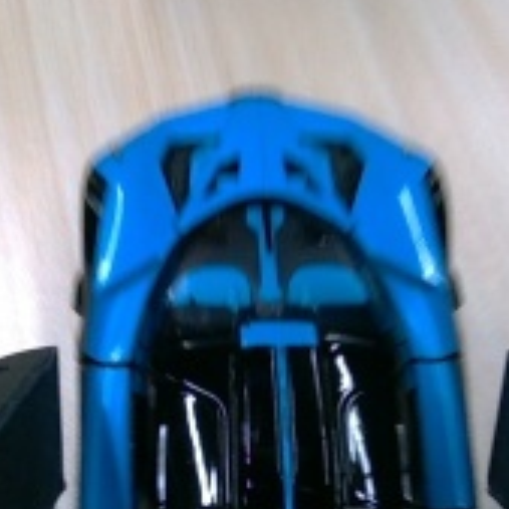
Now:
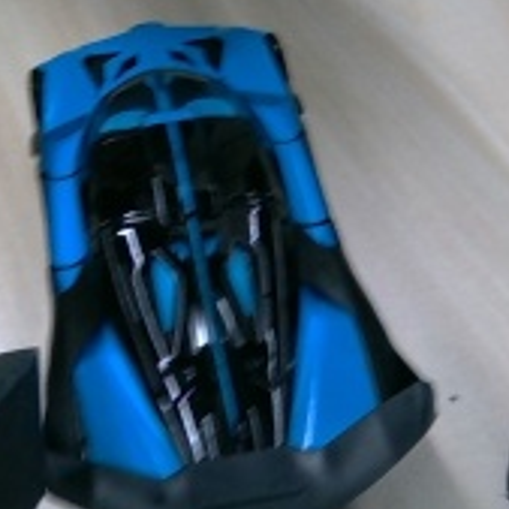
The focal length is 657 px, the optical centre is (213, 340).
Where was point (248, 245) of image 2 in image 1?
out of view
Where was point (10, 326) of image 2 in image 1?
out of view
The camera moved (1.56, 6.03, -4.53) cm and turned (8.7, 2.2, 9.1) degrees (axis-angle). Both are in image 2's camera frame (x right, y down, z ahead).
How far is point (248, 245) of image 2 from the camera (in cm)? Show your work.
Match in image 1: out of view, so can't triangulate
Depth by eye ≈ 10.9 cm
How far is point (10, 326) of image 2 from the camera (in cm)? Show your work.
Match in image 1: out of view, so can't triangulate
Depth by eye ≈ 15.8 cm
